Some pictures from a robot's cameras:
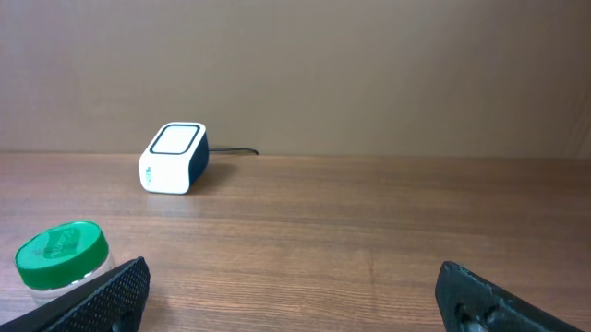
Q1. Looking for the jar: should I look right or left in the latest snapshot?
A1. Left

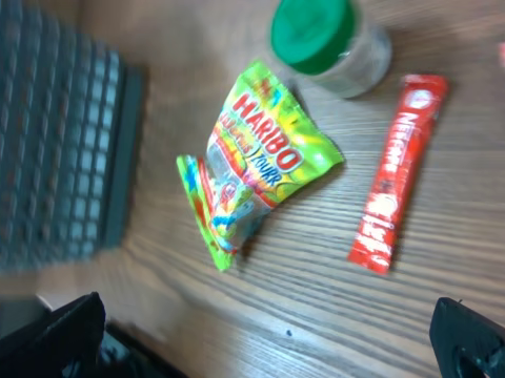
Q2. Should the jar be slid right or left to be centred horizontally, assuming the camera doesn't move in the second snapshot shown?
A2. Left

